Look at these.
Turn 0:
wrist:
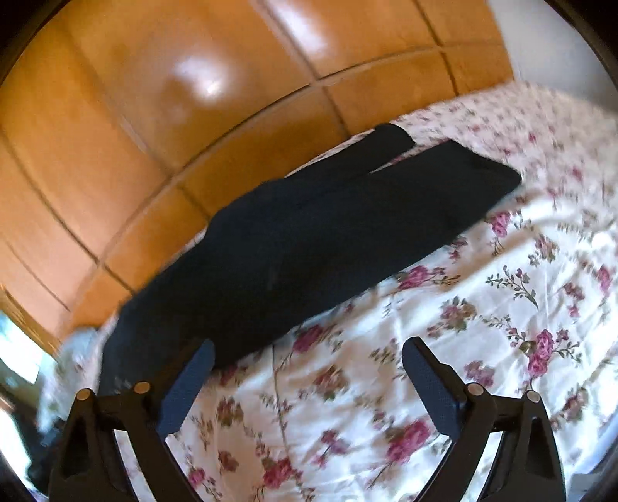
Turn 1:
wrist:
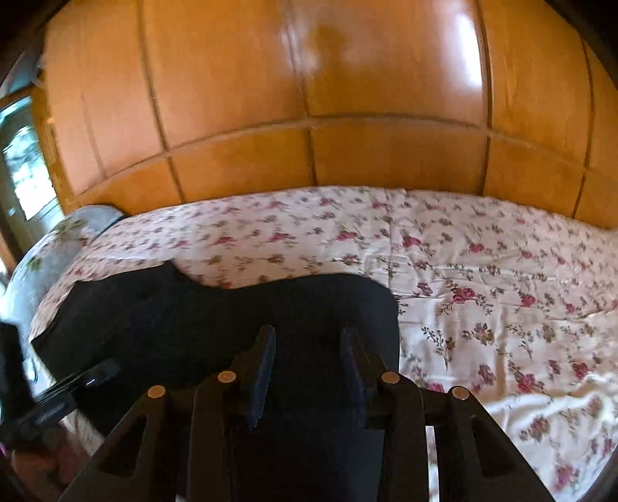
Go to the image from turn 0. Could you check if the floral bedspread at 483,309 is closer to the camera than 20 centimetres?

yes

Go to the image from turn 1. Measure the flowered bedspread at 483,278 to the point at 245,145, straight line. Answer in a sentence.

The real-world distance between the flowered bedspread at 483,278 and the point at 245,145 is approximately 52.8 centimetres.

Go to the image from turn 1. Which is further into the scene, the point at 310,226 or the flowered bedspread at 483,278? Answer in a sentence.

Between the point at 310,226 and the flowered bedspread at 483,278, the object deeper in the scene is the point at 310,226.

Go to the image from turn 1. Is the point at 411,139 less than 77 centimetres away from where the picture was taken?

yes

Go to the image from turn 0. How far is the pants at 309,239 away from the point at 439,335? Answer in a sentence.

Between the pants at 309,239 and the point at 439,335, the distance is 17.5 centimetres.

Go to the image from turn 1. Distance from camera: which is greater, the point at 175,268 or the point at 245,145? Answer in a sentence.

From the camera's viewpoint, the farther of the point at 175,268 and the point at 245,145 is the point at 245,145.

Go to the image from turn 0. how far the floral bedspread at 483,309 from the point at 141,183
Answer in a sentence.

The distance from the floral bedspread at 483,309 to the point at 141,183 is 65.4 centimetres.

